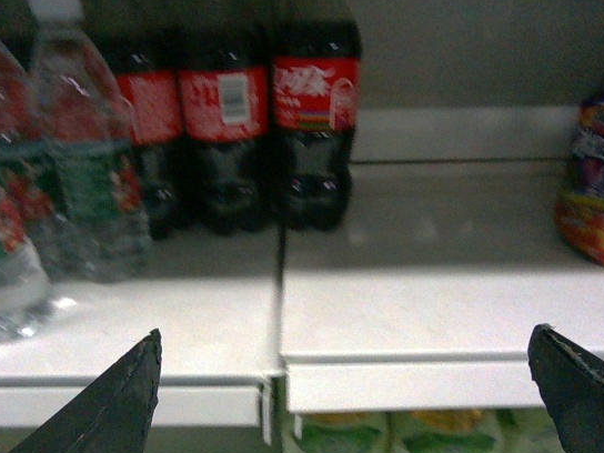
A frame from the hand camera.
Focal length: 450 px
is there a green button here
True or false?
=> false
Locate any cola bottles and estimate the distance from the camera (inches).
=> <235, 116>, 15.4 inches
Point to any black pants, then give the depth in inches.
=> I'd need a view that shows the black pants, and this one doesn't.
